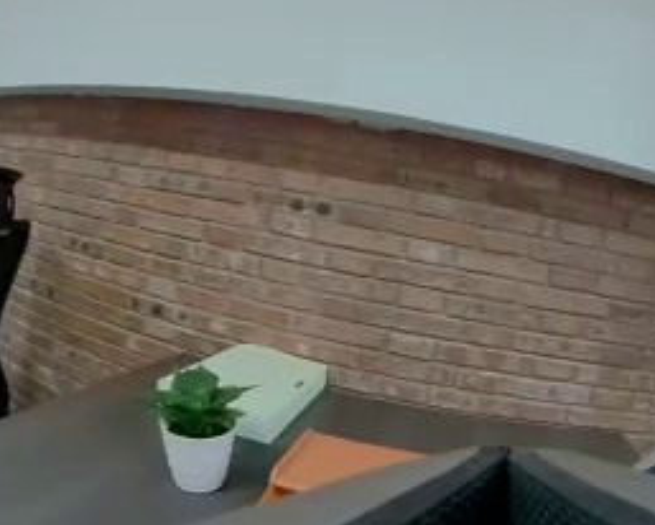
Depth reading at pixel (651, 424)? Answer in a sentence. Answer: The depth is 29.3 in.
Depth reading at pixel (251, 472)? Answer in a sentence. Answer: The depth is 25.4 in.
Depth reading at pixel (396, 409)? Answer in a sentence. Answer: The depth is 36.9 in.
